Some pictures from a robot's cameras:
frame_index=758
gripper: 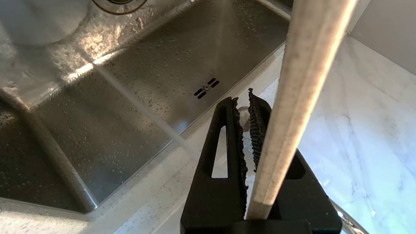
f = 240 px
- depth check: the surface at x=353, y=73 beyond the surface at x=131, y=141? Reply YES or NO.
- YES
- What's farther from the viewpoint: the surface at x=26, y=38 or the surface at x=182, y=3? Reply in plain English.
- The surface at x=182, y=3 sits farther back.
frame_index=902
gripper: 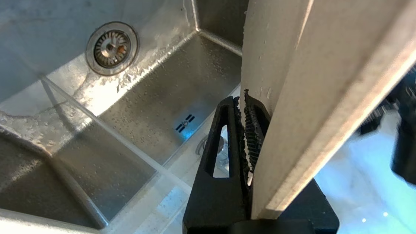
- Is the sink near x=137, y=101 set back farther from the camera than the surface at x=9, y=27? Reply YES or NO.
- YES
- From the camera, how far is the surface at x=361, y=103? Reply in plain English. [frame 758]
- Approximately 51.5 cm.
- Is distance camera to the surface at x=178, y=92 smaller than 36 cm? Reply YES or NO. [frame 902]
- NO
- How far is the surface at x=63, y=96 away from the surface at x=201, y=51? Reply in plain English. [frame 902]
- roughly 33.6 cm
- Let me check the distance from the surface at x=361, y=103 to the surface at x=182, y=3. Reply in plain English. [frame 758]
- approx 44.3 cm
